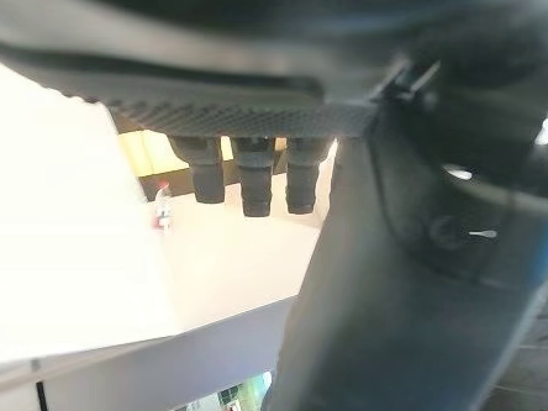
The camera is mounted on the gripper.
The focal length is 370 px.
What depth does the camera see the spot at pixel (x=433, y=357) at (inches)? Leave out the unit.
2.3
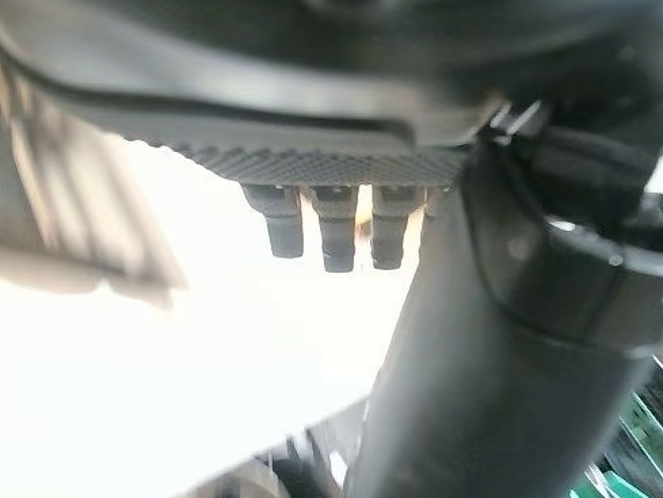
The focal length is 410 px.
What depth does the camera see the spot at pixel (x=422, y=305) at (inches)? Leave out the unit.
2.5
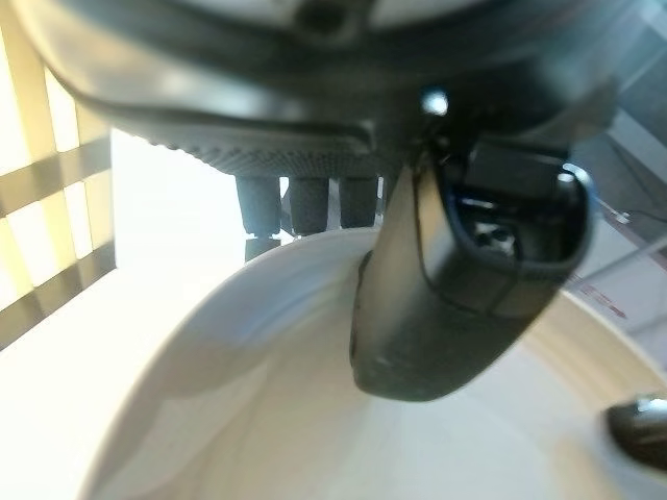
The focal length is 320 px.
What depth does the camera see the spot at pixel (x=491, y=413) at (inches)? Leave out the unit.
4.7
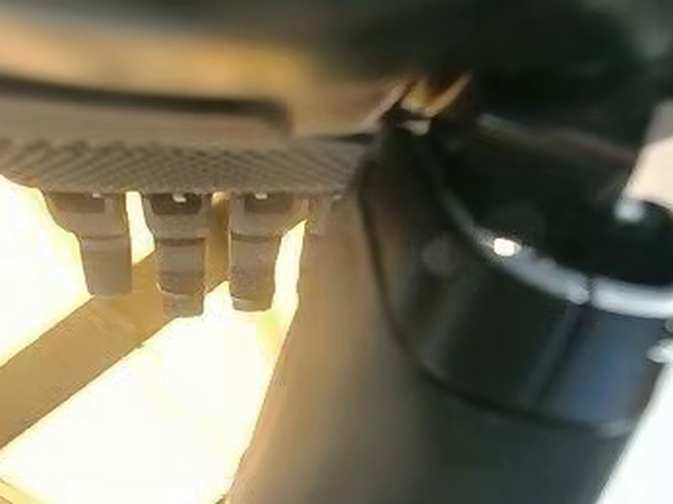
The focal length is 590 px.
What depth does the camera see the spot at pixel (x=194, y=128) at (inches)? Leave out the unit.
2.5
